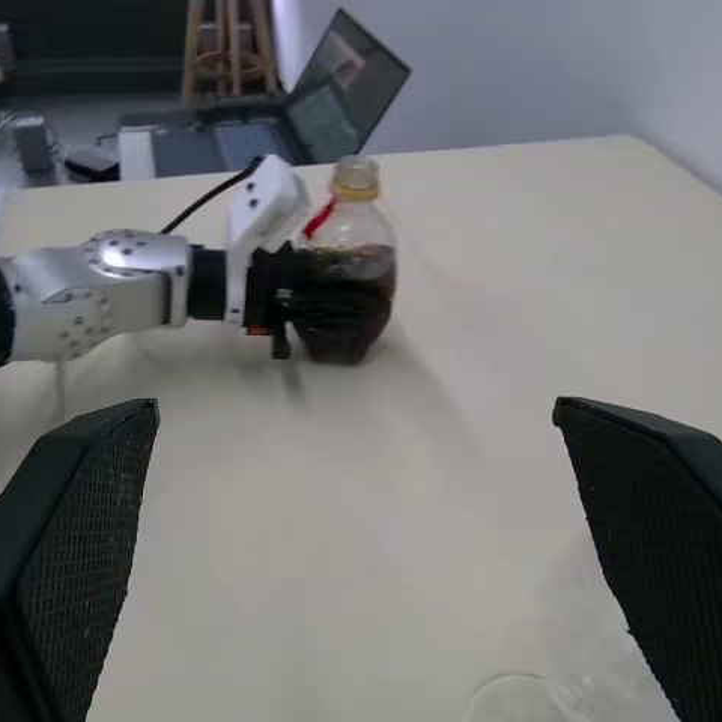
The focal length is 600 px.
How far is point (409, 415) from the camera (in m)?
0.414
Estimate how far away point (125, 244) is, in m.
0.369
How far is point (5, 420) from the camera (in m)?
0.401
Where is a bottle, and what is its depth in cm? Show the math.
Pixel: (351, 239)
Edges: (340, 361), (355, 157)
Apparent size = sqrt((355 - 340)^2 + (361 - 157)^2) = 205 px
Physical size ≈ 14.5 cm
Distance = focal length * physical size / apparent size = 600 * 14.5 / 205 = 42.4 cm
